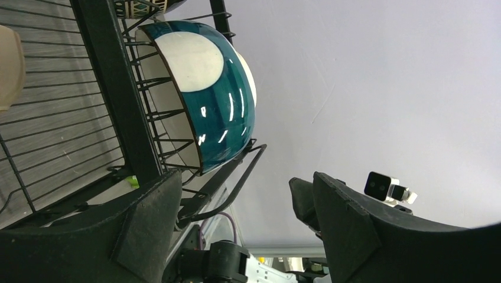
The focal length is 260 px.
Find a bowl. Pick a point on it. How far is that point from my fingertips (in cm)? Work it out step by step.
Where the fingertips would meet: pixel (246, 173), depth ≈ 14.9 cm
Bowl: pixel (211, 88), depth ≈ 14.7 cm
Ahead = object depth - fingertip depth = 14.7 - 14.9 = -0.2 cm
Right of the fingertips ≈ -2.0 cm
Down from the fingertips ≈ -4.9 cm
Straight-line distance = √(ahead² + right² + down²) = √((-0.2)² + (-2.0)² + (-4.9)²) = 5.3 cm
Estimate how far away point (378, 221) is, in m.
0.073
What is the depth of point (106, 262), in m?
0.071
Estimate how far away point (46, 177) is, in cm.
31.7
